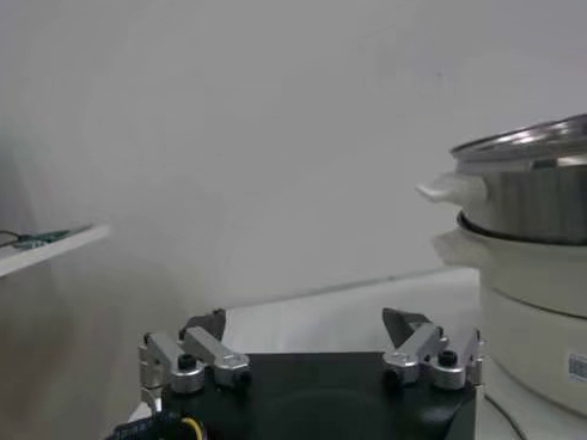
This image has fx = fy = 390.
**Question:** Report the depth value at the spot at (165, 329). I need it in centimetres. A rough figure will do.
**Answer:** 76 cm.

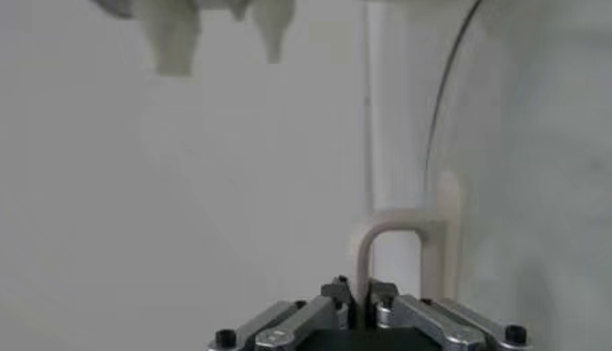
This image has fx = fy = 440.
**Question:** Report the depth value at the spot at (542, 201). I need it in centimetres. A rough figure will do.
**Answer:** 21 cm.

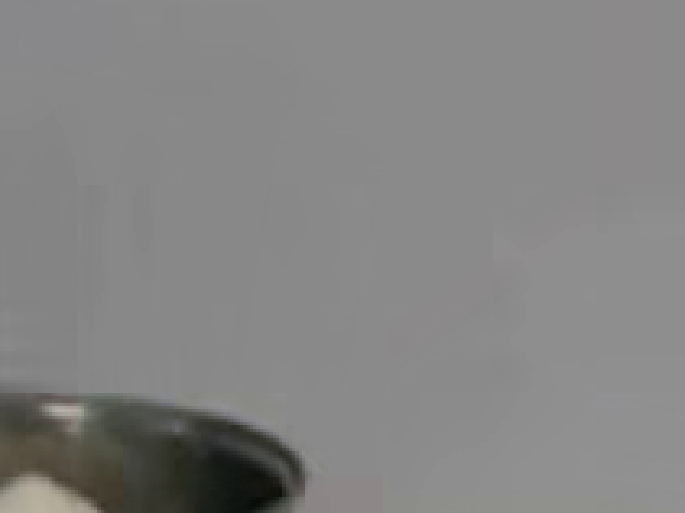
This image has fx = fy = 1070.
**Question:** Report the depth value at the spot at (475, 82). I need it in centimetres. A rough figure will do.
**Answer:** 62 cm.

